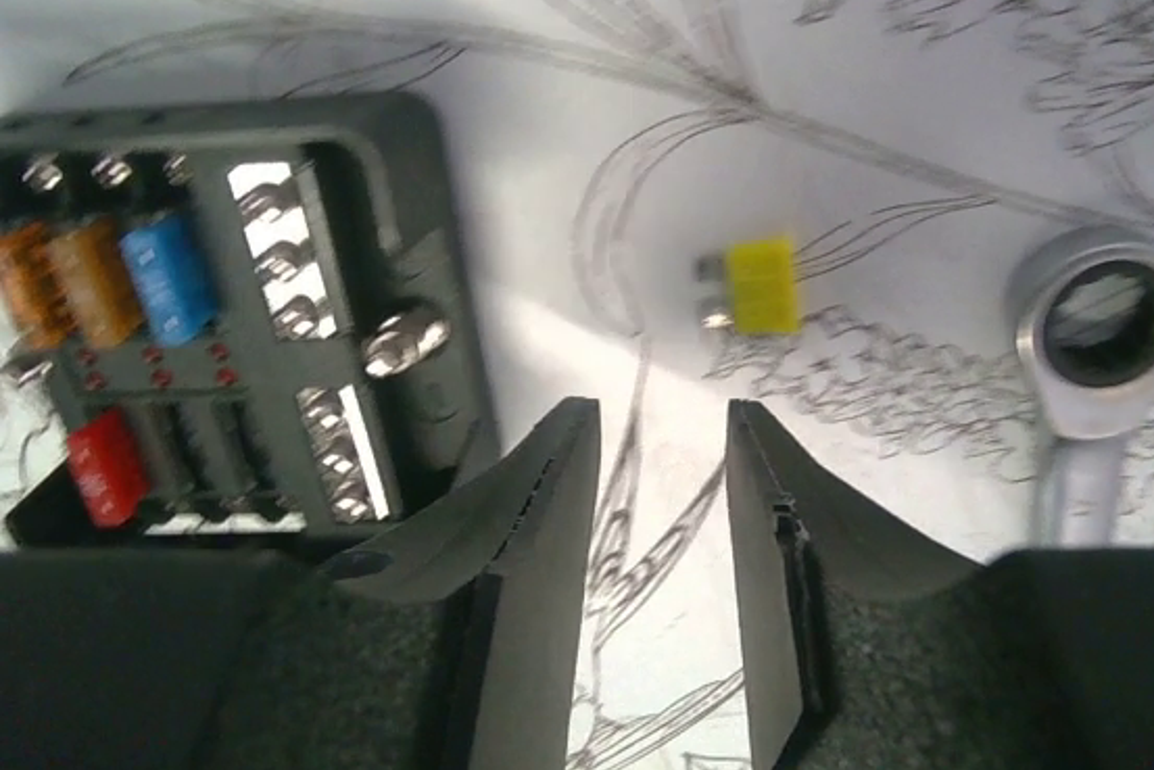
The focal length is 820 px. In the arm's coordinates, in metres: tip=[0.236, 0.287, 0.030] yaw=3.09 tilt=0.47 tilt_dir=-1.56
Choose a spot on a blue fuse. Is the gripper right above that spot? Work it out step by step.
Blue fuse: at (163, 261)
Going straight down, the gripper lands at: (650, 364)
Error right in the picture ≈ -0.075 m
Error up in the picture ≈ 0.033 m
Picture right, in the arm's axes = (cos(yaw), sin(yaw)) = (cos(3.09), sin(3.09)) = (-0.999, 0.052)
Picture up, in the arm's axes = (-sin(yaw), cos(yaw)) = (-0.052, -0.999)
Move = error right * picture right + error up * picture up = -0.075 * (-0.999, 0.052) + 0.033 * (-0.052, -0.999) = (0.073, -0.037) m
Goal = tip + move = (0.236, 0.287) + (0.073, -0.037) = (0.309, 0.250) m
Distance to move = sqrt(0.073^2 + (-0.037)^2) = 0.082 m
Lined up (within 0.02 m)? 0.082 >= 0.02, so no
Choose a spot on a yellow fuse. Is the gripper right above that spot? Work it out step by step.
Yellow fuse: at (762, 282)
Going straight down, the gripper lands at: (650, 364)
Error right in the picture ≈ 0.022 m
Error up in the picture ≈ 0.020 m
Picture right, in the arm's axes = (cos(yaw), sin(yaw)) = (cos(3.09), sin(3.09)) = (-0.999, 0.052)
Picture up, in the arm's axes = (-sin(yaw), cos(yaw)) = (-0.052, -0.999)
Move = error right * picture right + error up * picture up = 0.022 * (-0.999, 0.052) + 0.020 * (-0.052, -0.999) = (-0.023, -0.019) m
Goal = tip + move = (0.236, 0.287) + (-0.023, -0.019) = (0.213, 0.268) m
Distance to move = sqrt((-0.023)^2 + (-0.019)^2) = 0.030 m
Lined up (within 0.02 m)? 0.030 >= 0.02, so no
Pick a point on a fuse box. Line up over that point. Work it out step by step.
Fuse box: at (234, 282)
Going straight down, the gripper lands at: (650, 364)
Error right in the picture ≈ -0.068 m
Error up in the picture ≈ 0.028 m
Picture right, in the arm's axes = (cos(yaw), sin(yaw)) = (cos(3.09), sin(3.09)) = (-0.999, 0.052)
Picture up, in the arm's axes = (-sin(yaw), cos(yaw)) = (-0.052, -0.999)
Move = error right * picture right + error up * picture up = -0.068 * (-0.999, 0.052) + 0.028 * (-0.052, -0.999) = (0.066, -0.032) m
Goal = tip + move = (0.236, 0.287) + (0.066, -0.032) = (0.302, 0.255) m
Distance to move = sqrt(0.066^2 + (-0.032)^2) = 0.073 m
Lined up to begin with (within 0.02 m)? 0.073 >= 0.02, so no
